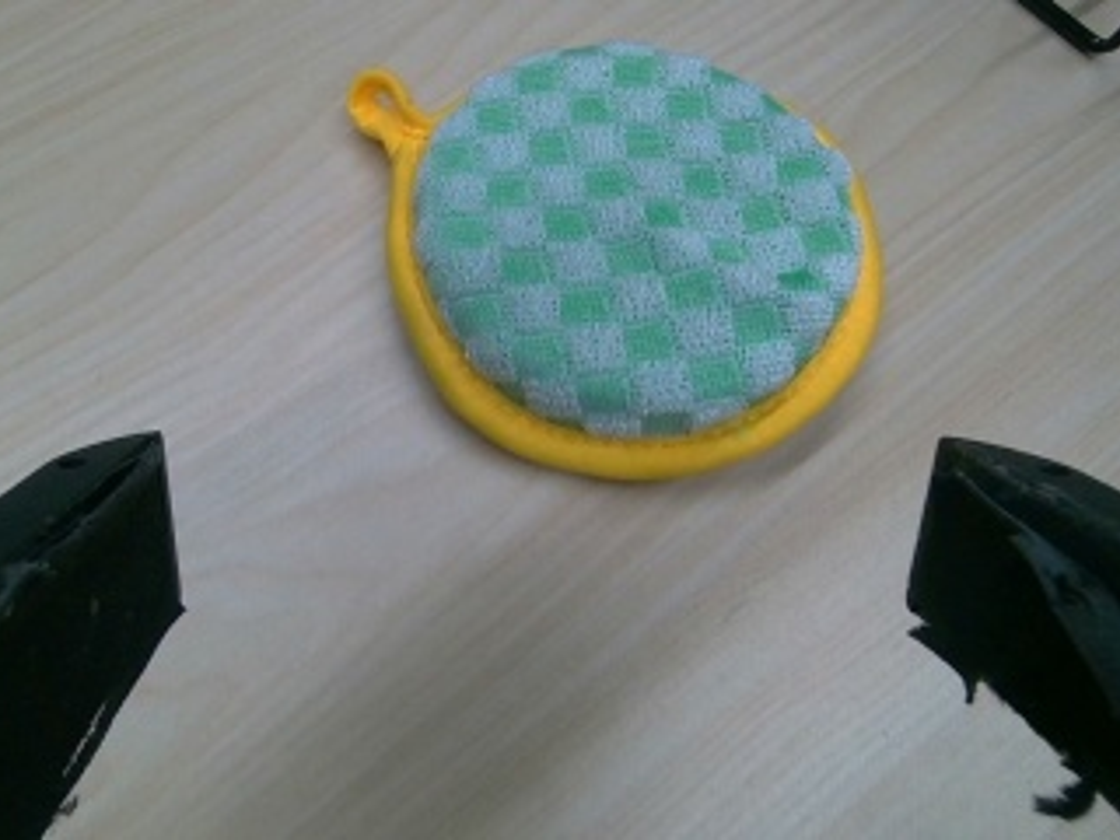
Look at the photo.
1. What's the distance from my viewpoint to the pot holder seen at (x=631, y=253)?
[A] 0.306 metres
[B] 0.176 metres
B
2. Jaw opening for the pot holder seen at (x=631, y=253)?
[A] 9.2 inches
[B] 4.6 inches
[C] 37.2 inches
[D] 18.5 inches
B
